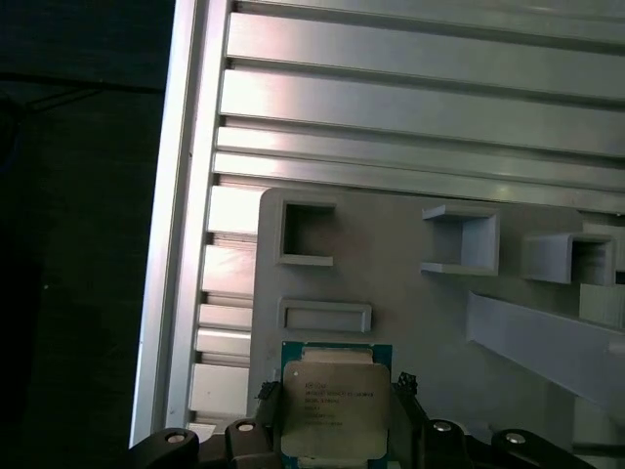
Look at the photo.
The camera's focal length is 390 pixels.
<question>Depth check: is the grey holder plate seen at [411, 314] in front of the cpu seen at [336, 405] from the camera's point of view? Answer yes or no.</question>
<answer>no</answer>
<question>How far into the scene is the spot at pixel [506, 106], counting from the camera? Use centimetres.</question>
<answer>26</answer>
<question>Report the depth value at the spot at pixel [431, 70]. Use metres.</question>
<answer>0.26</answer>
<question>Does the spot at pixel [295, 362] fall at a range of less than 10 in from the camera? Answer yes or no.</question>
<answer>yes</answer>
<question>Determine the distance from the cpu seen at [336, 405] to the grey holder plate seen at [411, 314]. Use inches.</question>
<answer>5</answer>
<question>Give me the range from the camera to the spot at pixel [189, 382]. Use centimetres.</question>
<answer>26</answer>
